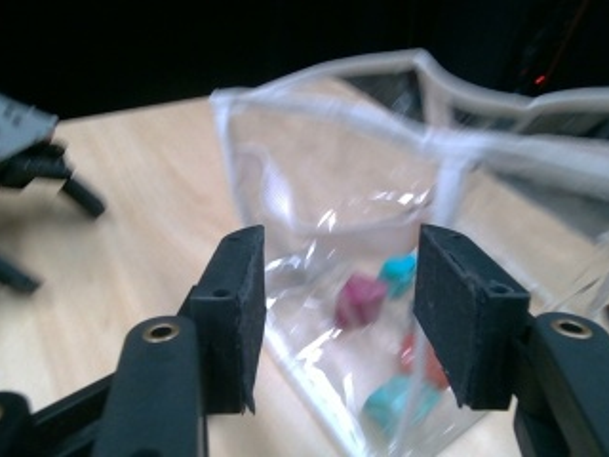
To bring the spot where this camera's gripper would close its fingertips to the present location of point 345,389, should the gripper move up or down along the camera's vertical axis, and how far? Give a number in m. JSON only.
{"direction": "down", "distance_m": 0.106}

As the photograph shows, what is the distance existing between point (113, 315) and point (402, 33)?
1.527 m

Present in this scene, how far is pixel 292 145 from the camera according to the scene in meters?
0.264

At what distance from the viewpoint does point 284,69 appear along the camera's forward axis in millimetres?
1593

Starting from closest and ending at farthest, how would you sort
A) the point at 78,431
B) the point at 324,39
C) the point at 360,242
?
the point at 78,431 < the point at 360,242 < the point at 324,39

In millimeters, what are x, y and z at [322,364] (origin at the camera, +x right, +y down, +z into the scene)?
(13, 100, 304)

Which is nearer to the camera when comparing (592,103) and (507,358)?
(507,358)

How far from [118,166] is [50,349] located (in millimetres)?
227

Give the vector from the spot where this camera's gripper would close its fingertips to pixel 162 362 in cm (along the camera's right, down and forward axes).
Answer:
(-3.0, 1.1, -5.3)

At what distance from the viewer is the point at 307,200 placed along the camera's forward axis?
27.9 centimetres

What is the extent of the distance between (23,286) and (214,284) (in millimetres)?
297

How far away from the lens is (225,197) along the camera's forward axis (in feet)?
1.432

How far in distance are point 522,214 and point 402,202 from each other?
0.145 meters

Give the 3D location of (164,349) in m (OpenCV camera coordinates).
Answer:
(-0.021, 0.018, 0.062)

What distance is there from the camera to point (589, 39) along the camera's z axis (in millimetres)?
1668

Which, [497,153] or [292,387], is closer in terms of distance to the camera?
[497,153]

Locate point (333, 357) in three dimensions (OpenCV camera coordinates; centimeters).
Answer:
(2.2, 9.7, 31.0)

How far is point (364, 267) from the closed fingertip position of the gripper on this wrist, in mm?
275

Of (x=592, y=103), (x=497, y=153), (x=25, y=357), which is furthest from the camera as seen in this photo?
(x=25, y=357)

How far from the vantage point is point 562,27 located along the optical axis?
5.915 ft

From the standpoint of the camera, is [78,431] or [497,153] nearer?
[78,431]

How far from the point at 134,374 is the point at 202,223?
0.355 metres

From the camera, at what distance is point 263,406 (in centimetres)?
27.7

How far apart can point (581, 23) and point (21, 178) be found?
7.167ft

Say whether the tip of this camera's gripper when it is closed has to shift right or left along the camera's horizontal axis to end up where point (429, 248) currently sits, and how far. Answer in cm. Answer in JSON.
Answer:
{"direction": "right", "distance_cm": 1.9}

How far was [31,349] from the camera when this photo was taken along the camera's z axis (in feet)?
0.945

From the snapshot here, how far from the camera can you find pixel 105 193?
420mm
